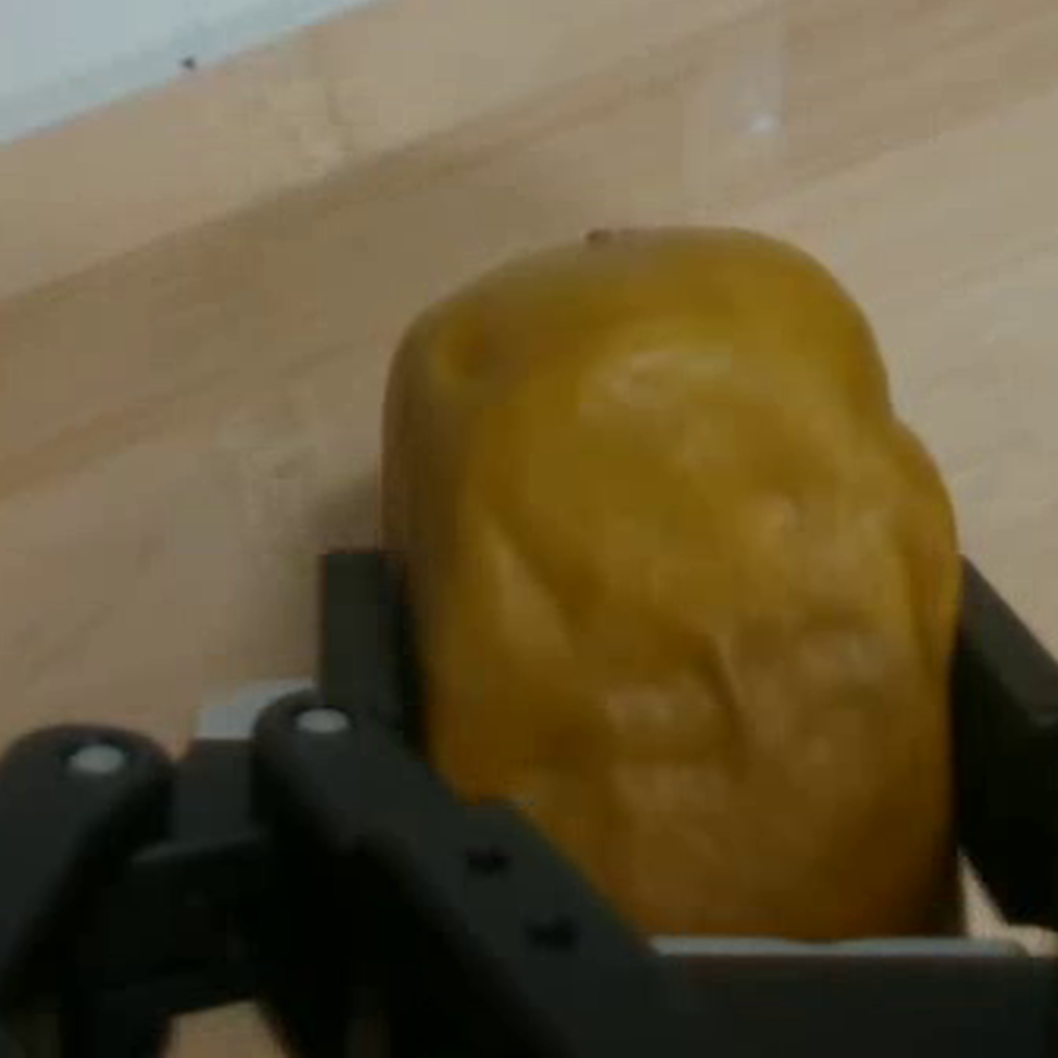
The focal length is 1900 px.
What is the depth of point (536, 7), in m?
0.255
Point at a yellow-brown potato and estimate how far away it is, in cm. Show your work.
Position in the image: (675, 568)
Endpoints: (410, 585), (958, 585)
Size in the image = 958 − 410 = 548 px
Actual size ≈ 4.4 cm
Depth = focal length × actual size ÷ size in the image = 1900 × 4.4 ÷ 548 = 15.3 cm
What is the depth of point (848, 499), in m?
0.152
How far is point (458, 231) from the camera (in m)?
0.247
